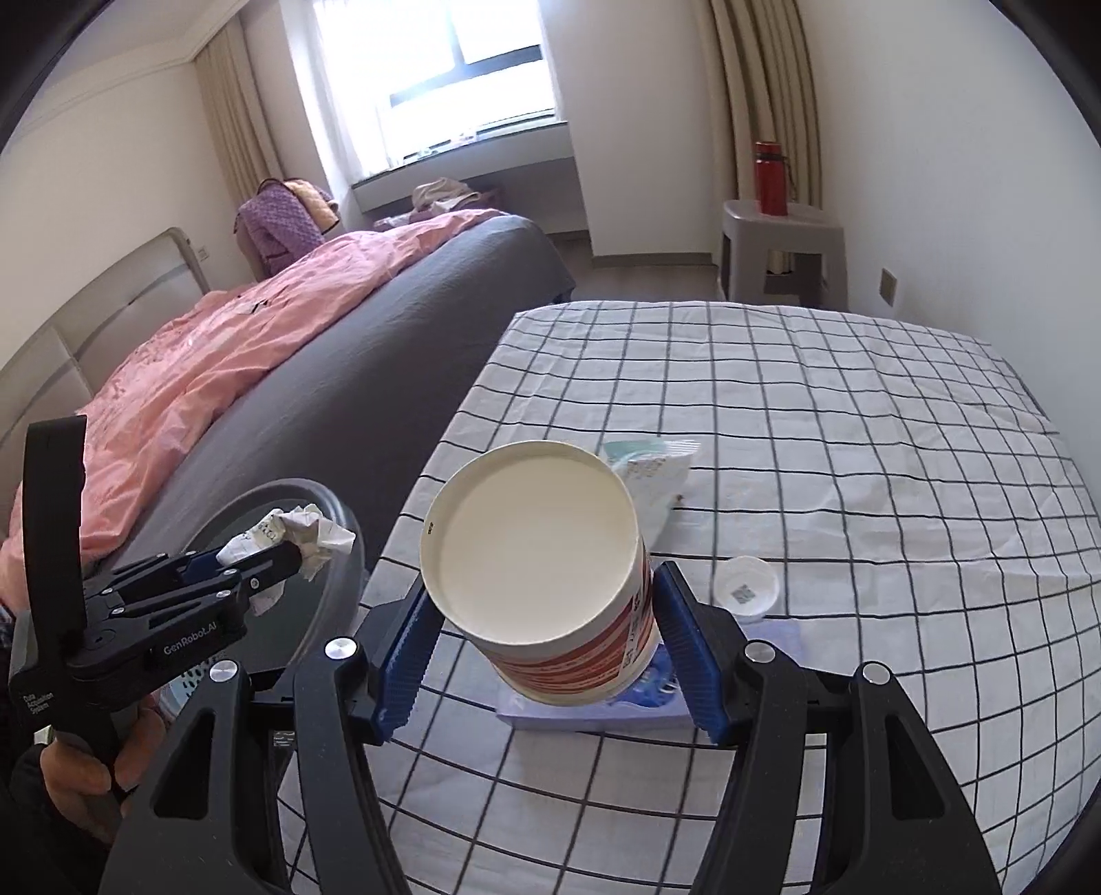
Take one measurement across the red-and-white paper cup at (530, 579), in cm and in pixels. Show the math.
Real size ≈ 4.8 cm
Endpoints: (437, 607), (644, 546)
Size in the image = √((644 − 437)² + (607 − 546)²) = 216 px
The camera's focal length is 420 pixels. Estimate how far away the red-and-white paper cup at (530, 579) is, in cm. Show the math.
Distance from the camera = focal length × real size / size in the image = 420 × 4.8 / 216 = 9.3 cm
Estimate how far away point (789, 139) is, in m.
1.066
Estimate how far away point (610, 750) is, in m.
0.176
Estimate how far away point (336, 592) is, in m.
0.251
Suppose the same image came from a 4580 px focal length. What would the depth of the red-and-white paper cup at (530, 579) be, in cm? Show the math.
Distance from the camera = focal length × real size / size in the image = 4580 × 4.8 / 216 = 101.8 cm
